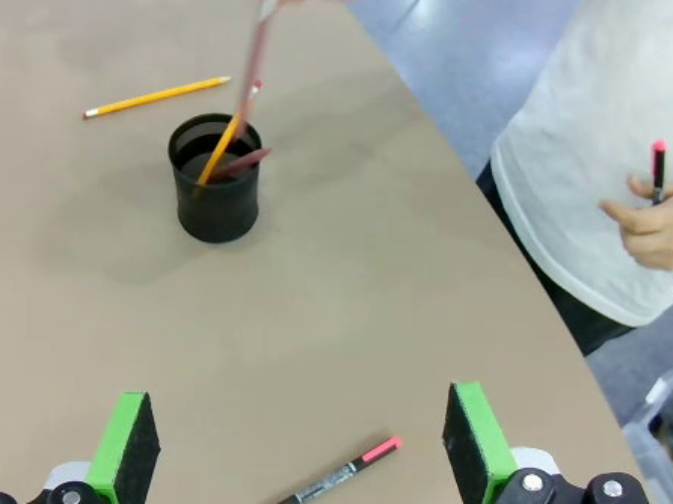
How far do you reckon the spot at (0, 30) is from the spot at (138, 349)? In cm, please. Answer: About 52.3 cm, straight-line.
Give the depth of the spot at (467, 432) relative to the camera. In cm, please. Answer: Roughly 12.0 cm from the viewpoint.
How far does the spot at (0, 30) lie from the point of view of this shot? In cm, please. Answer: Looks like 62.6 cm.
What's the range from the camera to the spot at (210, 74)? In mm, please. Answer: It's about 635 mm away.
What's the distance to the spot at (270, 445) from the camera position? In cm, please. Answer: Close to 44.6 cm.
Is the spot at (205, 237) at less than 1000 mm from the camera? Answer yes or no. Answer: yes
